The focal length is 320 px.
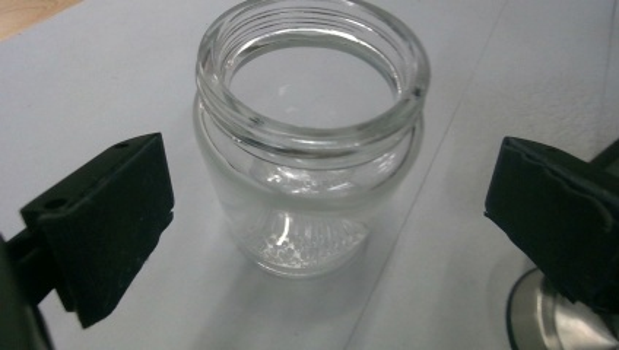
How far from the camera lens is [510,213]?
3.07 inches

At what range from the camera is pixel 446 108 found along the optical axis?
0.223 meters

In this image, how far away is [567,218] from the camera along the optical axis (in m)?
0.065

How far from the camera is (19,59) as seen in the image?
0.710 ft

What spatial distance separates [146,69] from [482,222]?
0.781 feet

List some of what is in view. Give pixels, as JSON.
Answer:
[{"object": "jar", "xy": [310, 137]}]

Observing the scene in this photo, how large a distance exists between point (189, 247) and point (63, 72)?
16.0cm

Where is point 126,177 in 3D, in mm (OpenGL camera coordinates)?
(-40, 0, -69)

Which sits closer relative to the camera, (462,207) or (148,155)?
(148,155)

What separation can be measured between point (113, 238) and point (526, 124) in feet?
0.827

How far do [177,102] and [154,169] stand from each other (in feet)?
0.477

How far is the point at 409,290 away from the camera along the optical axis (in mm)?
154

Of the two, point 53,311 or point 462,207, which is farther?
point 462,207

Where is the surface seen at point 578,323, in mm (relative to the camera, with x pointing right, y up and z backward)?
(113, -62, -132)

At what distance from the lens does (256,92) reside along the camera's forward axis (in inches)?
8.53

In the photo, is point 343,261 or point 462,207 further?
point 462,207

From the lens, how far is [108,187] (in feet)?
0.211

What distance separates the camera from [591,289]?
6.1 centimetres
